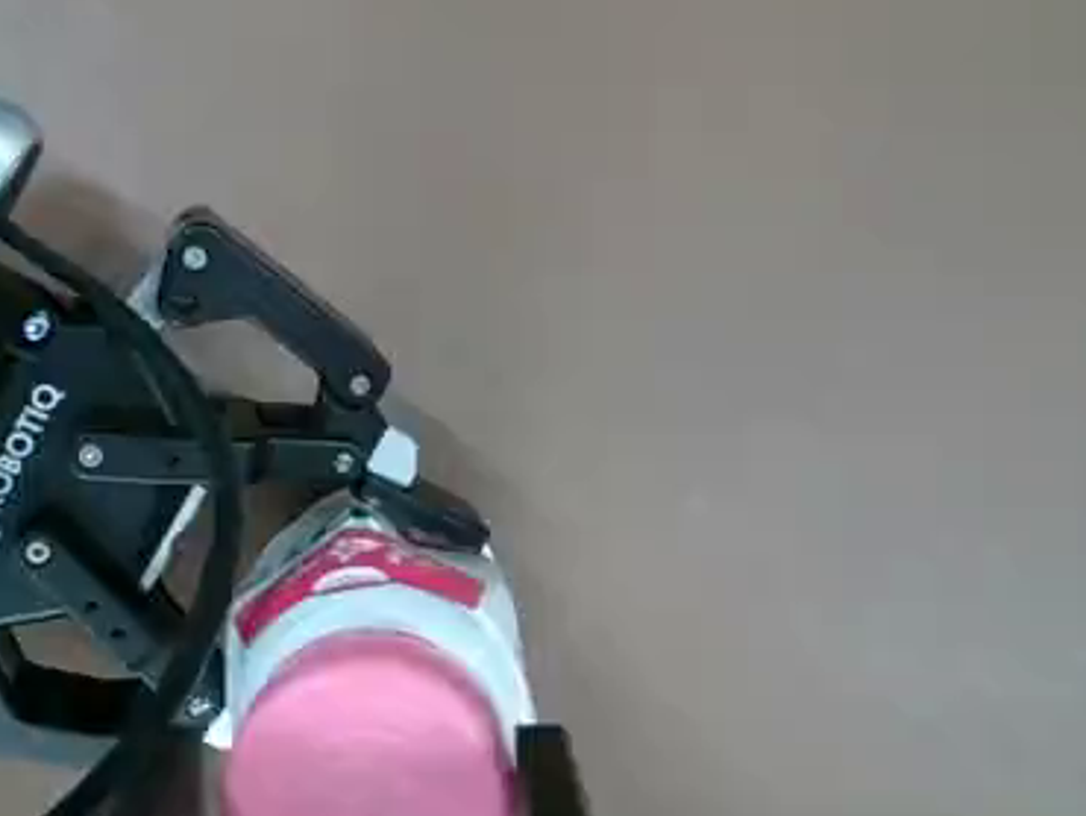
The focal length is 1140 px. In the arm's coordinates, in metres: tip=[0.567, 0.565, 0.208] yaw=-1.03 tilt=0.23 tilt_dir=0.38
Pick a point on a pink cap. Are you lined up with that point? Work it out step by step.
Pink cap: pixel (368, 802)
Spot straight below the gripper: (361, 769)
Gap right in the picture ≈ 0.001 m
Gap up in the picture ≈ -0.004 m
Picture right, in the arm's axes = (cos(yaw), sin(yaw)) = (cos(-1.03), sin(-1.03)) = (0.515, -0.857)
Picture up, in the arm's axes = (-sin(yaw), cos(yaw)) = (0.857, 0.515)
Move = gap right * picture right + gap up * picture up = 0.001 * (0.515, -0.857) + (-0.004) * (0.857, 0.515) = (-0.003, -0.003) m
Target = tip + move = (0.567, 0.565) + (-0.003, -0.003) = (0.564, 0.562) m
Distance to move = sqrt((-0.003)^2 + (-0.003)^2) = 0.004 m
Lined up (within 0.02 m)? 0.004 < 0.02, so yes
